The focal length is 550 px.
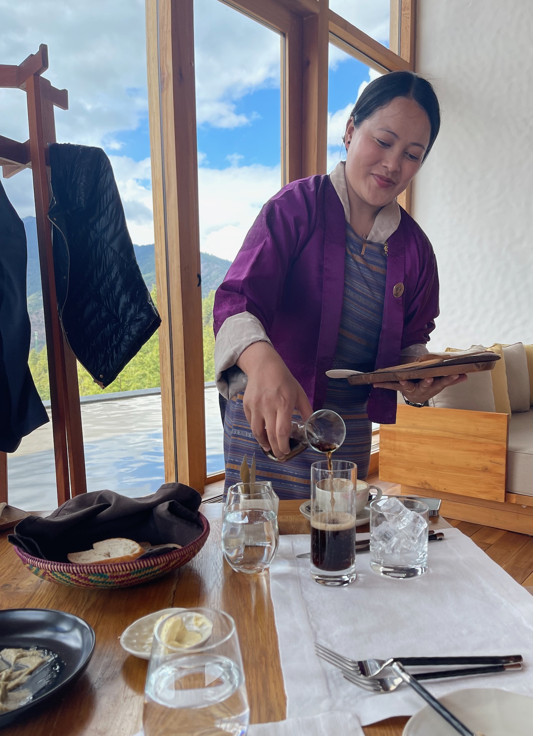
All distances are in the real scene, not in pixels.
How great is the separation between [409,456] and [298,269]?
2.18 metres

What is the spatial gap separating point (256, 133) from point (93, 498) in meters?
2.57

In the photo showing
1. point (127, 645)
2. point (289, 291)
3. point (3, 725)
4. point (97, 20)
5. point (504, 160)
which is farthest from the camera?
point (504, 160)

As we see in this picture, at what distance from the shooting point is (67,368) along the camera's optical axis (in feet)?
5.53

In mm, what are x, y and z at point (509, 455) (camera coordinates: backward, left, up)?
(-2918, -1295, -469)

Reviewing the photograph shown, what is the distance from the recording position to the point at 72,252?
1.71 metres

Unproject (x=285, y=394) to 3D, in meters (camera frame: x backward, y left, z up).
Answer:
(-0.86, -0.03, -0.04)

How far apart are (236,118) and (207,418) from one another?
161cm

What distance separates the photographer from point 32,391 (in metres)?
1.59

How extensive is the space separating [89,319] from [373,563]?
1242mm

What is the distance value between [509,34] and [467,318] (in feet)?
7.21

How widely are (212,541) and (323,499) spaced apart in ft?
0.88

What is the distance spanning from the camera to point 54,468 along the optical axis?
7.05 ft

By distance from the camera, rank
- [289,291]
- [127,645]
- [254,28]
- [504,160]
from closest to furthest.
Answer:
[127,645]
[289,291]
[254,28]
[504,160]

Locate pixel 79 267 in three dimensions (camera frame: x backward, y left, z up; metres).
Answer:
(-1.74, 0.60, 0.32)

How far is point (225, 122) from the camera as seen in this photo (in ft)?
9.39

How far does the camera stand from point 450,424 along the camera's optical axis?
3.07 m

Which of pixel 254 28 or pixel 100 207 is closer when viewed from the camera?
pixel 100 207

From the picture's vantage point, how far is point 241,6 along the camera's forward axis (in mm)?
2883

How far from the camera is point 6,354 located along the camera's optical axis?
153 cm

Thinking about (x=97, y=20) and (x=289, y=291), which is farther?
(x=97, y=20)

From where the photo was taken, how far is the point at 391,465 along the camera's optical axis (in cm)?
334

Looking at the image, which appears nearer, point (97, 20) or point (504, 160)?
point (97, 20)
